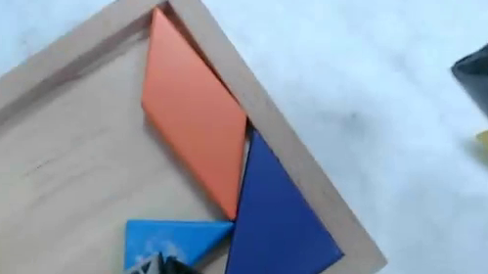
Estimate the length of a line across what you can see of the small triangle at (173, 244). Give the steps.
Actual span: about 3.0 cm
Opposite edges: (124, 244), (218, 244)
Apparent span = 218 - 124 = 94 px
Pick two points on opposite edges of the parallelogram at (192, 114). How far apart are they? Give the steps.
Actual span: about 2.6 cm
Opposite edges: (163, 139), (225, 88)
Apparent span = sqrt((225 - 163)^2 + (139 - 88)^2) = 80 px
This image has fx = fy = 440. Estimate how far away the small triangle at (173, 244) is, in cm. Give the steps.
Distance from the camera = focal length * actual span / apparent span = 440 * 3.0 / 94 = 14.0 cm
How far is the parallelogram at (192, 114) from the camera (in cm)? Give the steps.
Distance from the camera = focal length * actual span / apparent span = 440 * 2.6 / 80 = 14.3 cm
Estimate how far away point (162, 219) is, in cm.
14.9
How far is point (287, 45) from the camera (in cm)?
15.6
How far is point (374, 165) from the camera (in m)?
0.149
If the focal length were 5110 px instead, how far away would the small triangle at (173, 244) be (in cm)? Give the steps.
Distance from the camera = focal length * actual span / apparent span = 5110 * 3.0 / 94 = 163.1 cm
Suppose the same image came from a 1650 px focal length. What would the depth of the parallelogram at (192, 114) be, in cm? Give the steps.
Distance from the camera = focal length * actual span / apparent span = 1650 * 2.6 / 80 = 53.6 cm
